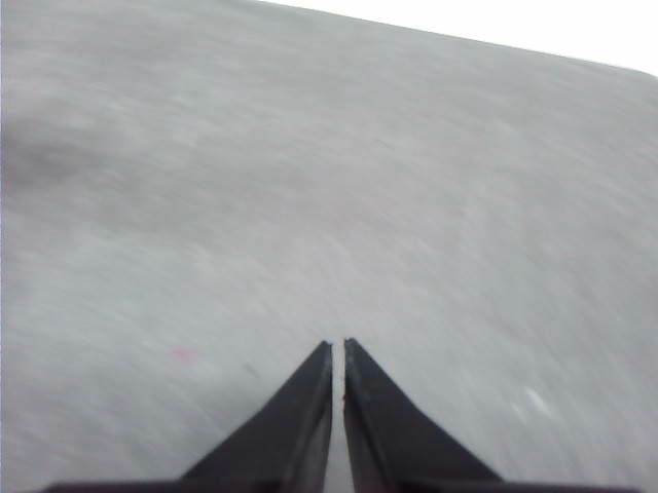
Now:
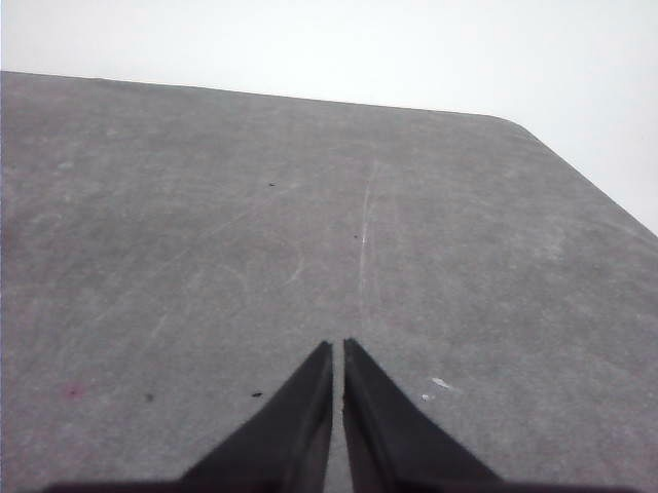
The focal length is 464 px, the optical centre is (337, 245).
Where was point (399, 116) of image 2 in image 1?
[527, 61]
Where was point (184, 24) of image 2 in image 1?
out of view
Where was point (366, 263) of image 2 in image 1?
[471, 248]
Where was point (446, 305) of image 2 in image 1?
[554, 311]
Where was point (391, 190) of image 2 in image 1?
[507, 159]
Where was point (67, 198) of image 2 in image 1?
[180, 139]
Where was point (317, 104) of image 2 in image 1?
[434, 39]
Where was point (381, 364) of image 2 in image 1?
[476, 370]
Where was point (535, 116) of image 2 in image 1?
out of view
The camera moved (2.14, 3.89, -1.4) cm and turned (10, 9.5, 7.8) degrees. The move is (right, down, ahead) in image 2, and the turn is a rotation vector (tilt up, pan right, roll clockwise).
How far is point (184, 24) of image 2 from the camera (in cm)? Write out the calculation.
In image 1: out of view, so can't triangulate
Estimated depth ≈ 62.3 cm
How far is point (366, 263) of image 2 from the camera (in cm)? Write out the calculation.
In image 1: (471, 248)
Lens distortion: small
Corrected for the turn = (471, 248) rotated by (-10, -9.5, -7.8) degrees = (397, 316)
Parallax in y = 316 - 263 = 53 px
Pixels from centre = 316 - 245 = 71 px
Depth = (focal length · move down - pixels from centre · move ahead) / parallax = (464 · 3.89 - 71 · (-1.4)) / 53 = (1804.96 - (-99.4)) / 53 = 1904.36 / 53 = 35.9 cm
